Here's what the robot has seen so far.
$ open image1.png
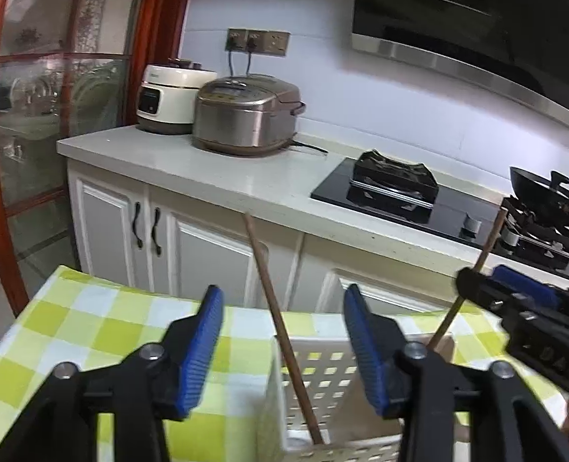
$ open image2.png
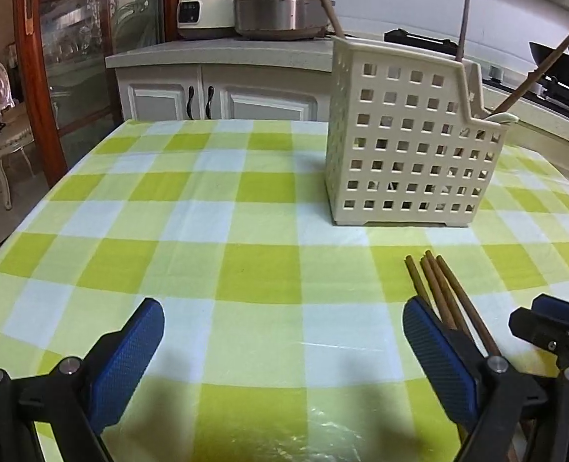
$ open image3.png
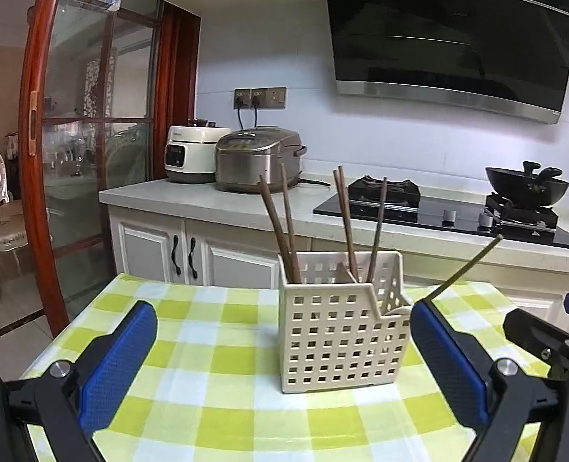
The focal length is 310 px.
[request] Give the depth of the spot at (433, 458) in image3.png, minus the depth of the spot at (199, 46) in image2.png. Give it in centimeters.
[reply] -48 cm
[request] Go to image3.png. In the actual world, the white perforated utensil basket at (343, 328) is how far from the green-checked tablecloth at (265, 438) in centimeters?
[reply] 14 cm
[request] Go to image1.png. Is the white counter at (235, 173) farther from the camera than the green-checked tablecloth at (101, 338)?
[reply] yes
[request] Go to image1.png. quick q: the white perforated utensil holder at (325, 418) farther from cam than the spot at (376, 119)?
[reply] no
